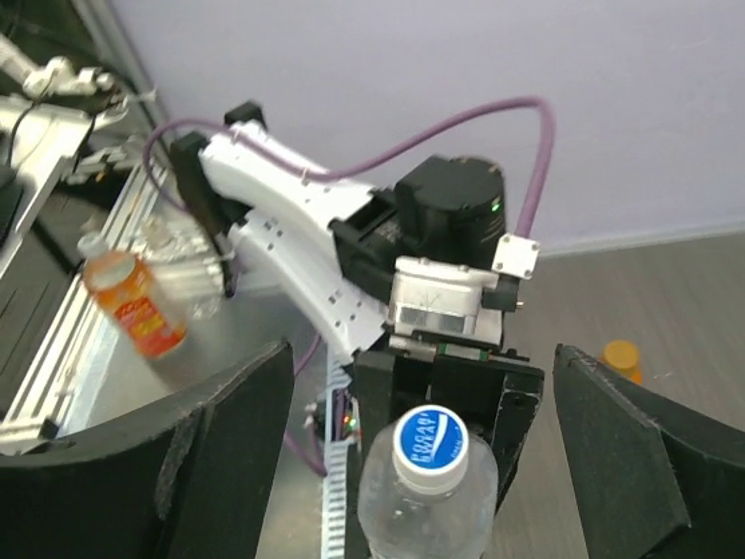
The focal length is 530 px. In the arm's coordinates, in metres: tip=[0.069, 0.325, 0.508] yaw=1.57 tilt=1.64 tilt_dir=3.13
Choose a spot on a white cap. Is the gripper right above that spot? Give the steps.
White cap: at (430, 437)
Going straight down, the gripper lands at: (435, 455)
Error right in the picture ≈ -0.002 m
Error up in the picture ≈ 0.007 m
Picture right, in the arm's axes = (cos(yaw), sin(yaw)) = (cos(1.57), sin(1.57)) = (0.001, 1.000)
Picture up, in the arm's axes = (-sin(yaw), cos(yaw)) = (-1.000, 0.001)
Move = error right · picture right + error up · picture up = -0.002 · (0.001, 1.000) + 0.007 · (-1.000, 0.001) = (-0.007, -0.002) m
Goal = tip + move = (0.069, 0.325) + (-0.007, -0.002) = (0.062, 0.323) m
Length of the move = √((-0.007)² + (-0.002)²) = 0.007 m
Lined up (within 0.02 m)? 0.007 < 0.02, so yes
